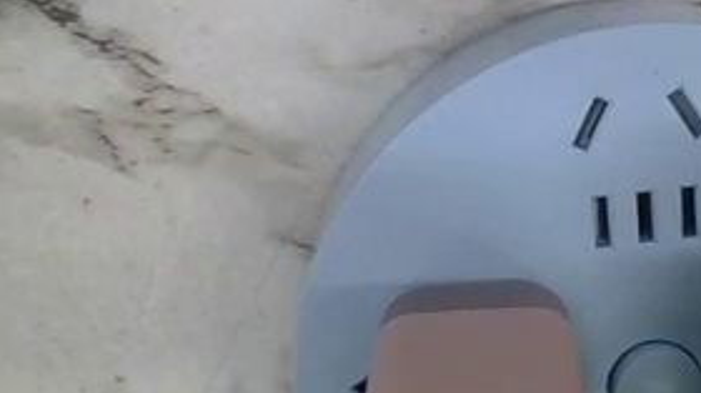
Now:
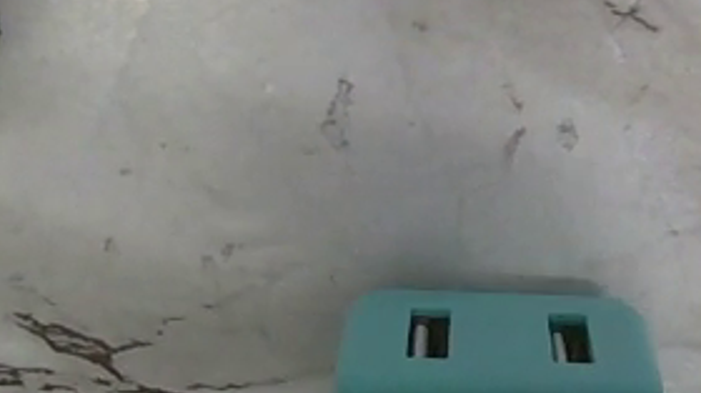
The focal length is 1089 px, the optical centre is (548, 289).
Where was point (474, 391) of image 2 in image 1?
moved
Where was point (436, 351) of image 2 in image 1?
moved
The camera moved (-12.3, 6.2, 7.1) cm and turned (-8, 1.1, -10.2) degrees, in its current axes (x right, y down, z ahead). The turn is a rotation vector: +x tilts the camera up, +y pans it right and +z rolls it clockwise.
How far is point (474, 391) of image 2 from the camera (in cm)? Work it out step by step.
Match in image 1: it moved, so can't triangulate
Depth ≈ 12.9 cm
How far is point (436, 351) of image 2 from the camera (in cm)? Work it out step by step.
Match in image 1: it moved, so can't triangulate
Depth ≈ 14.0 cm
